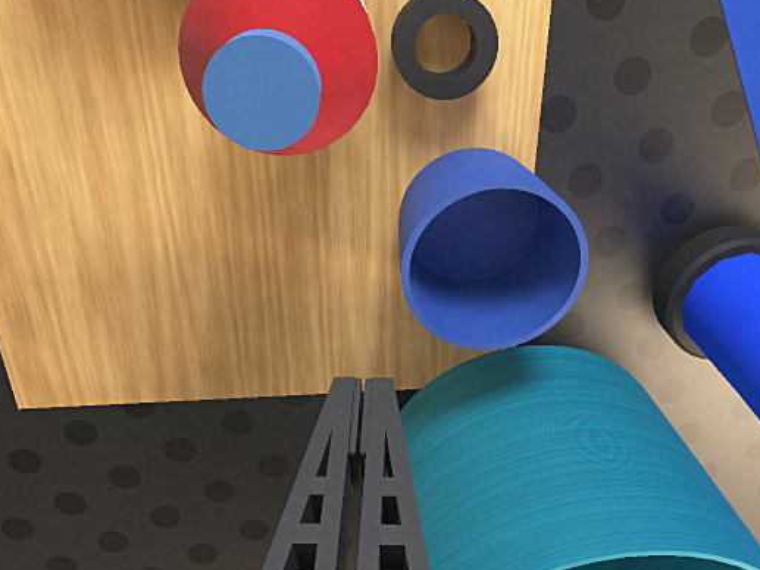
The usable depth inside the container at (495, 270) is 6 cm.
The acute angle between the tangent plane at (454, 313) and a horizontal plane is 87°.
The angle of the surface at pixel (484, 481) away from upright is 1°.
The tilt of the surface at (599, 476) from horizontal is 89°.
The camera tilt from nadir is 29°.
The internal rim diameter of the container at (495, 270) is 9 cm.
